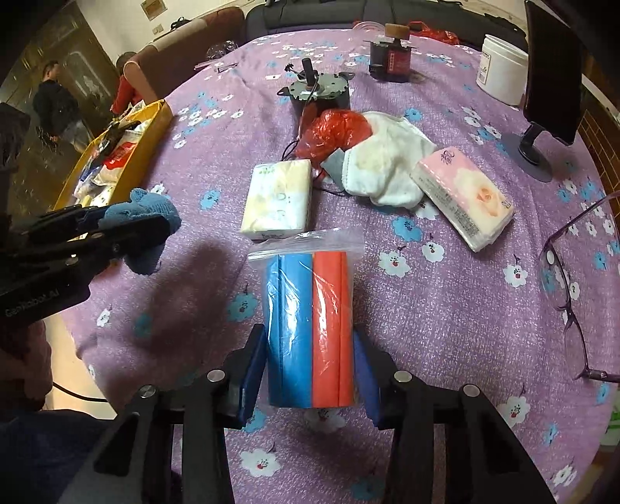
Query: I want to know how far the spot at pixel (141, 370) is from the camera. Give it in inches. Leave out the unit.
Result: 6.0
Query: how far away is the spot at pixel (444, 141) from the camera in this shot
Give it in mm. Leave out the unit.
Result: 185
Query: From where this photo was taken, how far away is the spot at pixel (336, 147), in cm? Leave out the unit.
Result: 17.5
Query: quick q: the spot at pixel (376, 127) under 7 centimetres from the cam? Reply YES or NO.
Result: NO.
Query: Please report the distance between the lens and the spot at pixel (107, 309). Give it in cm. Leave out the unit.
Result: 17.9
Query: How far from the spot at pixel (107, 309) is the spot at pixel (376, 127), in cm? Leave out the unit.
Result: 30.7
